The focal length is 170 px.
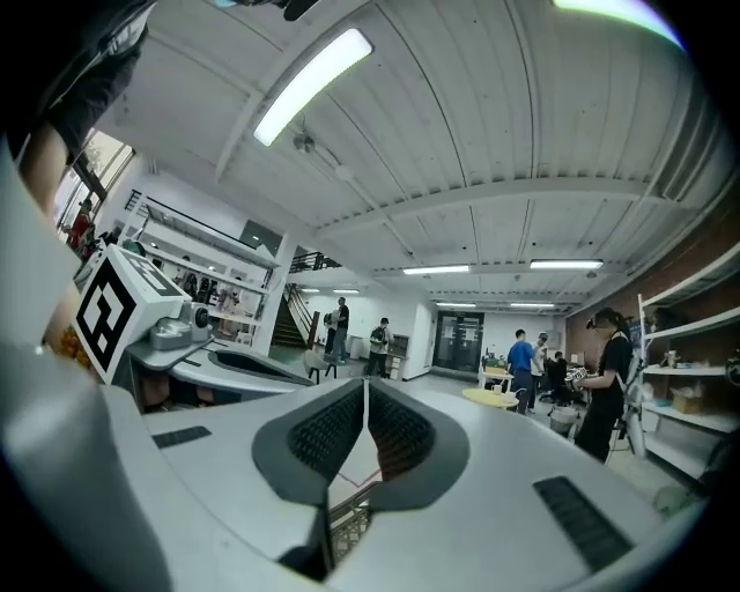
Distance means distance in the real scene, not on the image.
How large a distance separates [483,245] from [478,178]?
1407 millimetres

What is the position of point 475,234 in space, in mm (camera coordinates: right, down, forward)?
(1647, -908, 2367)

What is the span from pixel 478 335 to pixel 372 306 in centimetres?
358.9

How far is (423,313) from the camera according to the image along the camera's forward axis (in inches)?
206.06

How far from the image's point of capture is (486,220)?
6.708ft

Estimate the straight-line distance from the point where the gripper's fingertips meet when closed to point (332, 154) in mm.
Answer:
1919

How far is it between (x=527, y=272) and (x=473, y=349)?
10.719 feet

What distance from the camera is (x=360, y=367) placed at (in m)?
4.572

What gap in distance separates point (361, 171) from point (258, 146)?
1.297 m

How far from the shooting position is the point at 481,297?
182.93 inches

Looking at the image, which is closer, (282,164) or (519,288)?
(282,164)

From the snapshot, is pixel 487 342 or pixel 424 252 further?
pixel 487 342

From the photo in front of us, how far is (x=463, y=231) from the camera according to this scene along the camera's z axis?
2.422 m

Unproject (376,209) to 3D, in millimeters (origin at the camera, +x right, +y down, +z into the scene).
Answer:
(108, -1176, 2324)

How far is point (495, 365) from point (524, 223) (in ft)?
8.514

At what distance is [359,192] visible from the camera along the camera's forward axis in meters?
2.130

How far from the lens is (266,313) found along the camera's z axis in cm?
244.9

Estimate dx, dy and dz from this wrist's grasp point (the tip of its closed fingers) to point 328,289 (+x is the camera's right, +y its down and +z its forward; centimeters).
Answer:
(-132.0, -16.8, 562.8)

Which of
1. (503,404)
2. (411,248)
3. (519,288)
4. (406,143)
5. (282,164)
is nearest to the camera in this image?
(503,404)

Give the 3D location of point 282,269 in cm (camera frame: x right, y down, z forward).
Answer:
(-127.5, -34.3, 242.6)

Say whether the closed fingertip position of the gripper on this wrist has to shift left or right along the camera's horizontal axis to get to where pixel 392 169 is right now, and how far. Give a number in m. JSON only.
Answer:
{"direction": "right", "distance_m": 0.272}

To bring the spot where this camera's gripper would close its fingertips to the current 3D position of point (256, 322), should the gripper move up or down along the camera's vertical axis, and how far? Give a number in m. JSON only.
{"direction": "down", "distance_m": 0.325}

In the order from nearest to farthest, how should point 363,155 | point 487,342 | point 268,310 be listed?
point 363,155 < point 268,310 < point 487,342

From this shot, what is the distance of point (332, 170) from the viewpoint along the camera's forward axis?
183.6cm

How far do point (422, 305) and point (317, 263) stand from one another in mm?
3658

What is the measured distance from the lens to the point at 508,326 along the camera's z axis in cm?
464.3

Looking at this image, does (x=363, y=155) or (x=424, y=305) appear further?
(x=424, y=305)
